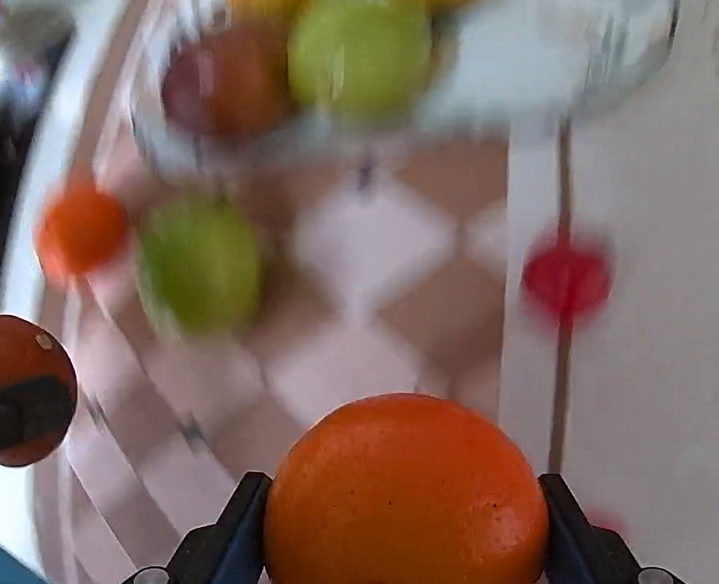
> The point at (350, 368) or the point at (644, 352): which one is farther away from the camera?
The point at (350, 368).
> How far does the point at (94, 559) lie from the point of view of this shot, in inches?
~9.7 in.
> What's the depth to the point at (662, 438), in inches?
~5.6 in.
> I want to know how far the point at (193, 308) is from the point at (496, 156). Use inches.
~5.2 in.
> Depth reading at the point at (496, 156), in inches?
~7.4 in.
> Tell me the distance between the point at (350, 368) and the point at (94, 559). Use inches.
~8.6 in.
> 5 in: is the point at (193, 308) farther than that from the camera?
Yes.
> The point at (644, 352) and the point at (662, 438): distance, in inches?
~1.2 in.
